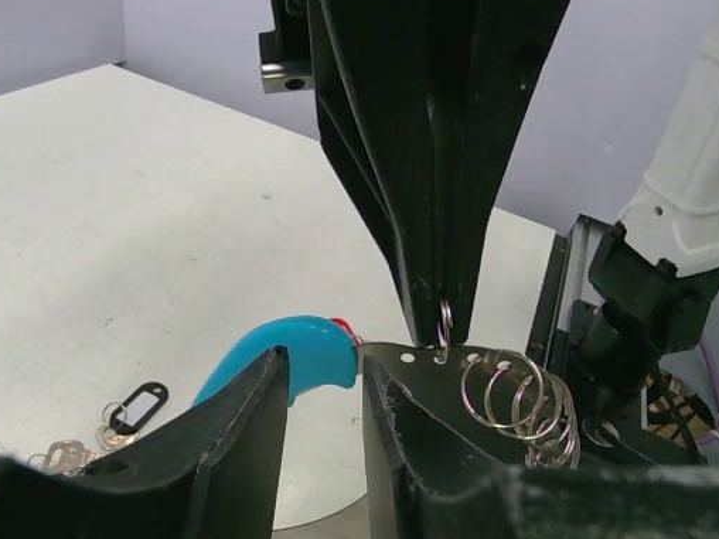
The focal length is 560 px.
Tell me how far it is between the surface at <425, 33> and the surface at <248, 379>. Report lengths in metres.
0.080
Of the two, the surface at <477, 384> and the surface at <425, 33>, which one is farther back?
surface at <477, 384>
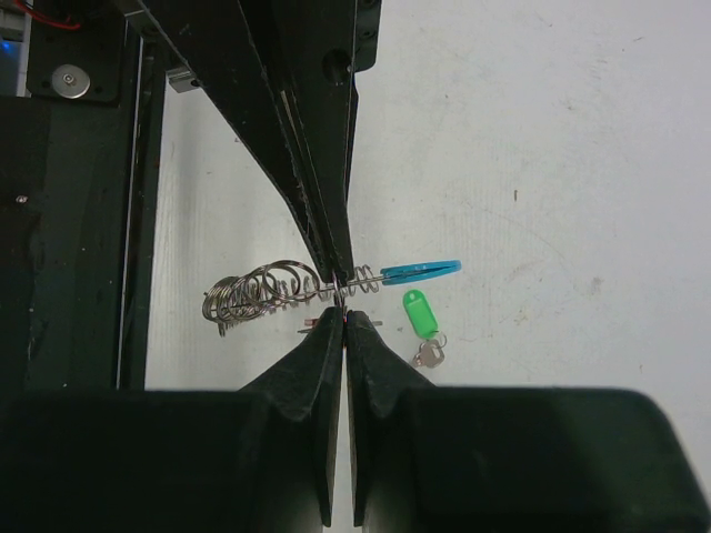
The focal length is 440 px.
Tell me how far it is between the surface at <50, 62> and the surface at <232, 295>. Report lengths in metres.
0.321
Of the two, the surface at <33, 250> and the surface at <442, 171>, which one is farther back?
surface at <442, 171>
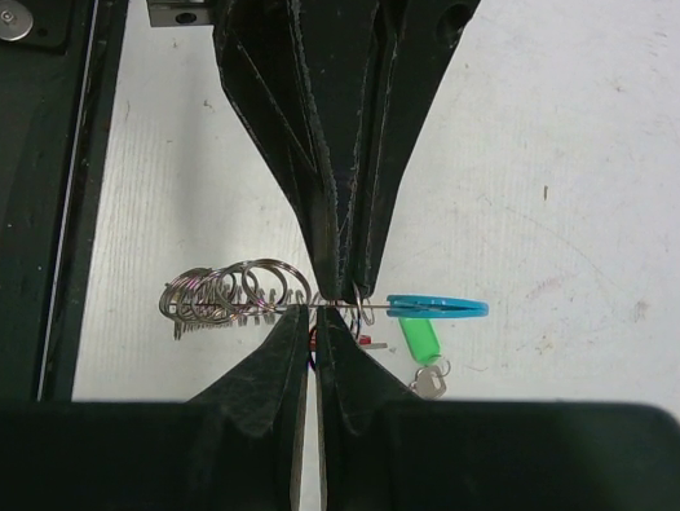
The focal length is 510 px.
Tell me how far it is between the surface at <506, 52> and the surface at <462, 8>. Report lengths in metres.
0.368
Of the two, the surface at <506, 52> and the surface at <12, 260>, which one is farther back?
surface at <506, 52>
